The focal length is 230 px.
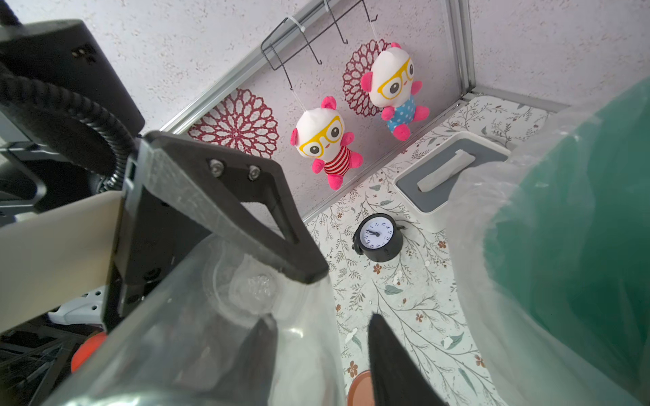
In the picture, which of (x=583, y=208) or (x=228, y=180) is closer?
(x=228, y=180)

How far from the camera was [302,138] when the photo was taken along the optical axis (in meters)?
0.52

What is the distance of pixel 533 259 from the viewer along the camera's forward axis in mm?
169

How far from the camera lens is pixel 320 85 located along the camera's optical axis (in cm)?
56.3

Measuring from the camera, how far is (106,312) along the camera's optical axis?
11.9 centimetres

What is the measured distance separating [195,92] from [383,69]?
0.42m

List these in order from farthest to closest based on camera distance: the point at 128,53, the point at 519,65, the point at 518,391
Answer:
1. the point at 519,65
2. the point at 128,53
3. the point at 518,391

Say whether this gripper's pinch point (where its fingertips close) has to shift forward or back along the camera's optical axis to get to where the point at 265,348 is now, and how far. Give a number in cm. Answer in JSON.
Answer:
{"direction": "back", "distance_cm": 1.8}

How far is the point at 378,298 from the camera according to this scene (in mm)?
418

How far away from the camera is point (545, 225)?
6.33 inches

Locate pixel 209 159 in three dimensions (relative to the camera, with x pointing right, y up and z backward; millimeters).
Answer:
(-47, 15, -94)

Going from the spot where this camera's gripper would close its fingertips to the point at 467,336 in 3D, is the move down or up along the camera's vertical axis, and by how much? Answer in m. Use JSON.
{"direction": "down", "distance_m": 0.132}

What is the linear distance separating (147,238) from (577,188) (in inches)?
10.49

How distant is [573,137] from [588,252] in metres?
0.12

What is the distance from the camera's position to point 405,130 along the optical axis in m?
0.60

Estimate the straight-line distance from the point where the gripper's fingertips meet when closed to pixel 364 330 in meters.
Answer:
0.35

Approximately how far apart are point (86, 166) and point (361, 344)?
1.351ft

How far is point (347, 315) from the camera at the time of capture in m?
0.43

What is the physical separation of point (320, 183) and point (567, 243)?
0.57m

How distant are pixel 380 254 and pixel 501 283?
0.33 metres

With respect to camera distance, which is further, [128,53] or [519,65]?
[519,65]

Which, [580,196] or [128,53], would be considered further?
[128,53]

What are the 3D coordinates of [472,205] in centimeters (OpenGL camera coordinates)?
(9.7, -0.4, -14.7)

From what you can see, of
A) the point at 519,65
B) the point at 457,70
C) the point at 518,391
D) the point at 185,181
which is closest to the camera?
the point at 185,181

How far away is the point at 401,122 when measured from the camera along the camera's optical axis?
1.935 feet

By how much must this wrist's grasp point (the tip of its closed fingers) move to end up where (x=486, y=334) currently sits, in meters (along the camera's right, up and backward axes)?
(0.081, -0.012, -0.017)

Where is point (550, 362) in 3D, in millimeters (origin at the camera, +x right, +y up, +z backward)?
(88, -59, -88)
